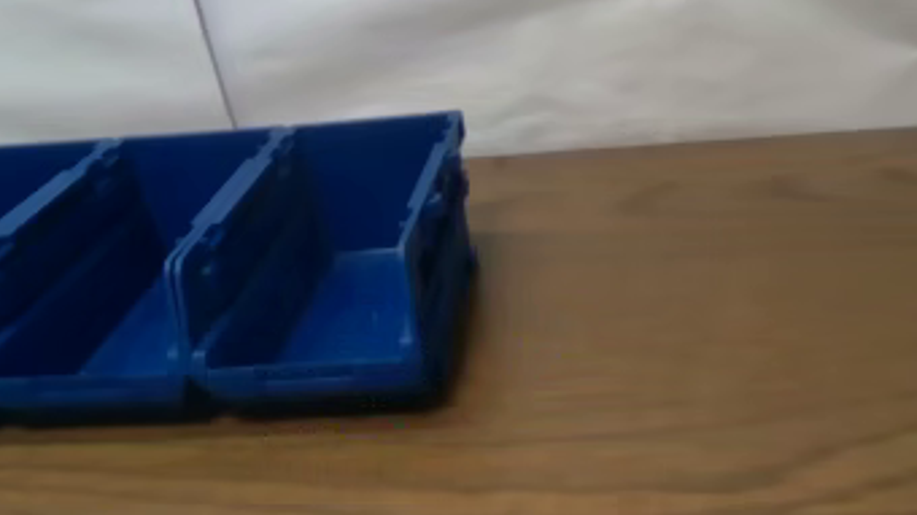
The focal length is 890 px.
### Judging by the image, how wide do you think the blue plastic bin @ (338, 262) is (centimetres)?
13.4 cm

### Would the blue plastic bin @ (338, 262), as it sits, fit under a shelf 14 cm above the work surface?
Yes

